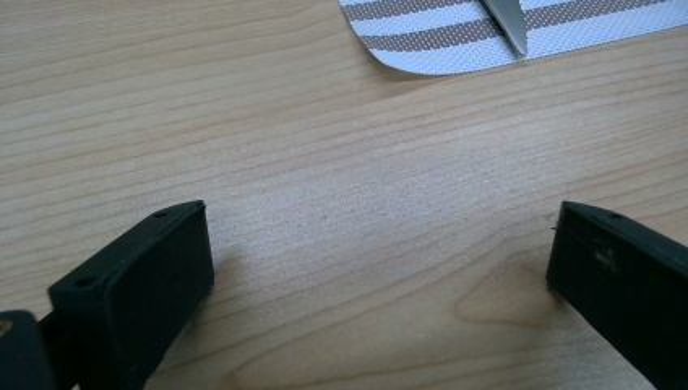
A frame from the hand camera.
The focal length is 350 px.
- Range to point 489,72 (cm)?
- 13.3 cm
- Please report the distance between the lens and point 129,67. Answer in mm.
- 130 mm
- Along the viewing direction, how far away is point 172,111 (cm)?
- 12.2 cm
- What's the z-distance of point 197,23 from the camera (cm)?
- 14.1 cm
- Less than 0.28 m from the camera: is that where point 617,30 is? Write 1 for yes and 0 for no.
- 1
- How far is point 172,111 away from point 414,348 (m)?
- 0.109 m
